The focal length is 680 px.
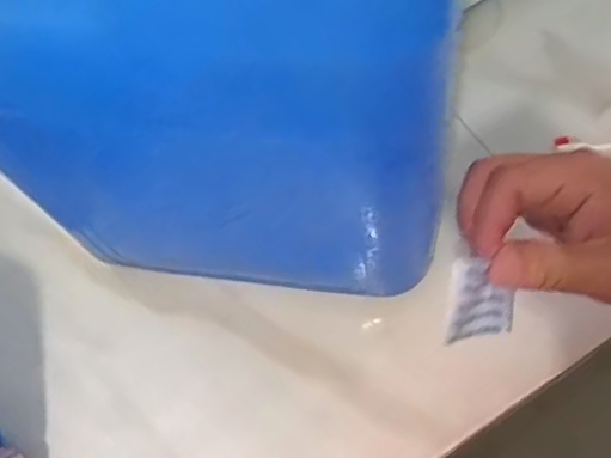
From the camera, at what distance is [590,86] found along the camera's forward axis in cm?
68.0

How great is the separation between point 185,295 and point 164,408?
4.00 inches

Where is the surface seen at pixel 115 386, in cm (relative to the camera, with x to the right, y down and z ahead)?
(-16.6, 14.0, 61.4)

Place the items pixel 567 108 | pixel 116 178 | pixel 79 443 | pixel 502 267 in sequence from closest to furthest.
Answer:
pixel 502 267 < pixel 116 178 < pixel 79 443 < pixel 567 108

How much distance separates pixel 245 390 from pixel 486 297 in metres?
0.329

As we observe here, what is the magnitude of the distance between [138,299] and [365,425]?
9.48 inches

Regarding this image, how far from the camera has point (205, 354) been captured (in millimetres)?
615

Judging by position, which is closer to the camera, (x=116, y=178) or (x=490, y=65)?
(x=116, y=178)

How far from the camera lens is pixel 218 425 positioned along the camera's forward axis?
23.28 inches

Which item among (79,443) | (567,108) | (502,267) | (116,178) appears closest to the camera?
(502,267)

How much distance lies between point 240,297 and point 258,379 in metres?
0.076

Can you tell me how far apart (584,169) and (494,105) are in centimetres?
39.9

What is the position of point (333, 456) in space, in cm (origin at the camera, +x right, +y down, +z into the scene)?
(2.4, 19.2, 56.8)

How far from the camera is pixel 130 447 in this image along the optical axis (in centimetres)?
58.8

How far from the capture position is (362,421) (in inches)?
22.59

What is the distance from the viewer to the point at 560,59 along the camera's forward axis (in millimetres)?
698

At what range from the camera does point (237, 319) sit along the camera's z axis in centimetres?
61.8

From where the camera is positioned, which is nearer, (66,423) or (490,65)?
(66,423)

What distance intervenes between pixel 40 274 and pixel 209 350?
0.187 meters

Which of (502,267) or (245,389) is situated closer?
(502,267)

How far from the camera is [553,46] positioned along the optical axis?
70.3cm

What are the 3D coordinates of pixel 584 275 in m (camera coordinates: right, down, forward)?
(0.134, 0.022, 0.314)

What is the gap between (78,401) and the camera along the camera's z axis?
61.4 centimetres
